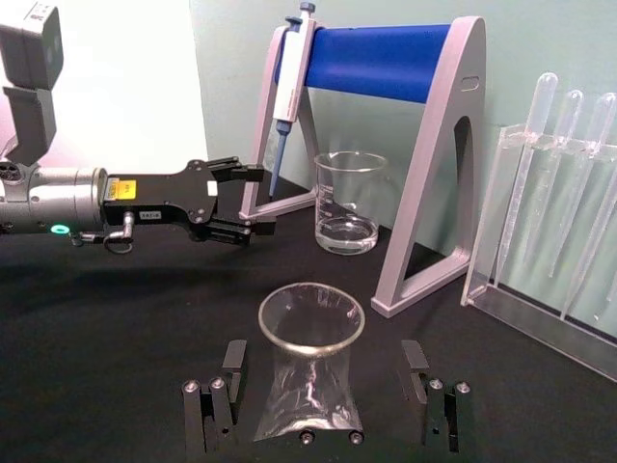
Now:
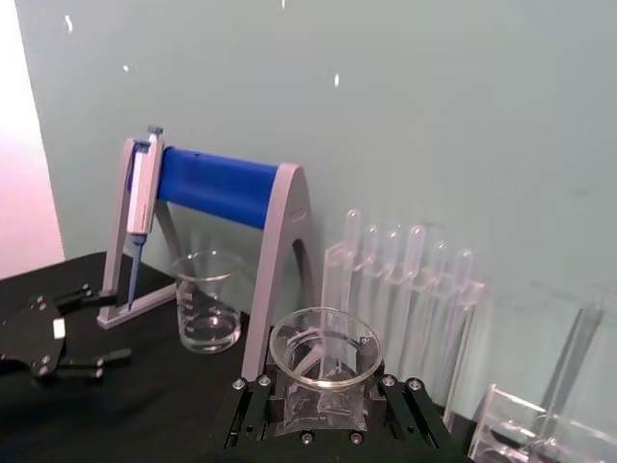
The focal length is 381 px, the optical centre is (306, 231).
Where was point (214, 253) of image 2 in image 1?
[356, 153]
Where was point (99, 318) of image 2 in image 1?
[241, 213]
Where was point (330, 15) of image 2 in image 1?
out of view
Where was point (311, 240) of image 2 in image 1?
[479, 124]
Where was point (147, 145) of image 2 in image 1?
[299, 22]
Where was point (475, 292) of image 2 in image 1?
out of view
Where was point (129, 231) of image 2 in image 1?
[275, 118]
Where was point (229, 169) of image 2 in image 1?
[389, 37]
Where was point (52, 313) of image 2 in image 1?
[206, 175]
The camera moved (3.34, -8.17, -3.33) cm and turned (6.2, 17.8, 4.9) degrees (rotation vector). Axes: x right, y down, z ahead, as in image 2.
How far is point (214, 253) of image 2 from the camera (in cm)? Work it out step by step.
Match in image 1: (356, 153)
Lens distortion: small
Corrected for the turn = (356, 153) rotated by (-6.2, -17.8, -4.9) degrees = (232, 196)
Parallax in y = 196 - 253 = -57 px
Pixels from centre = 196 - 231 = -35 px
Depth = (focal length × move down - pixels from centre × move ahead) / parallax = (381 × (-8.17) - (-35) × (-3.33)) / (-57) = (-3112.77 - 116.55) / (-57) = -3229.32 / (-57) = 56.7 cm
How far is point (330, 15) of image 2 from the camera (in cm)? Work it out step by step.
Match in image 1: out of view, so can't triangulate
Depth ≈ 41.2 cm
